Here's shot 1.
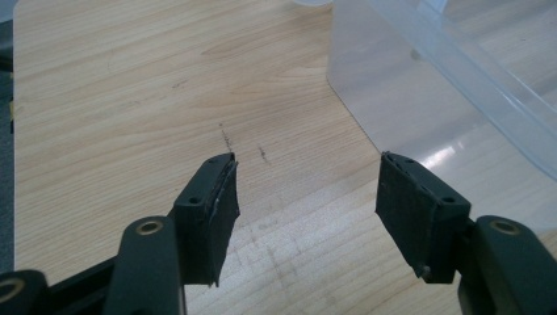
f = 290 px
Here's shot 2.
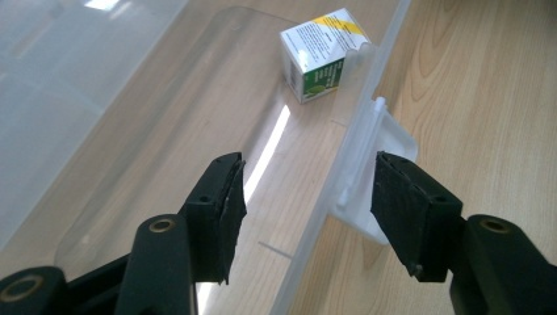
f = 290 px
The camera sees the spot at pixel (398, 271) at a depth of 8 inches.
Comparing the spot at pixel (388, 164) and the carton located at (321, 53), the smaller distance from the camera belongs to the spot at pixel (388, 164).
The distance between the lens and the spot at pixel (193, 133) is 10 inches.
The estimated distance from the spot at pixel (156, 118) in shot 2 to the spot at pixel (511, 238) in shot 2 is 11 inches.
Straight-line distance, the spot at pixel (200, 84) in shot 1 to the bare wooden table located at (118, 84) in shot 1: 3 inches.
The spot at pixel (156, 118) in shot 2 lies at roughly 10 inches from the camera.
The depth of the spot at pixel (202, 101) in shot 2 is 11 inches.
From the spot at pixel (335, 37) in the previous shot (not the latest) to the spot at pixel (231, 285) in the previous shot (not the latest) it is 7 inches.
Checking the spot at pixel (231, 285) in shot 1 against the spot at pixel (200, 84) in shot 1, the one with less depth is the spot at pixel (231, 285) in shot 1.
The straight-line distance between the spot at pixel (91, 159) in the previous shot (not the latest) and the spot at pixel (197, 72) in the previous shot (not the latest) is 4 inches.
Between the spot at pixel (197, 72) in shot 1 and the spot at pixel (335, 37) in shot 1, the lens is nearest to the spot at pixel (335, 37) in shot 1.
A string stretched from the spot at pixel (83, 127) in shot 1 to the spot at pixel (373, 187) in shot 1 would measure 9 inches.
